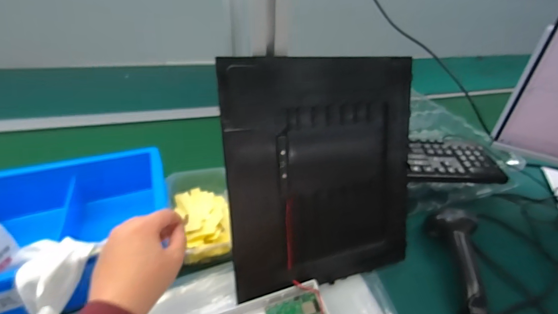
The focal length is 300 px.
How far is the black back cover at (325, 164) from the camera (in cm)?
36.7
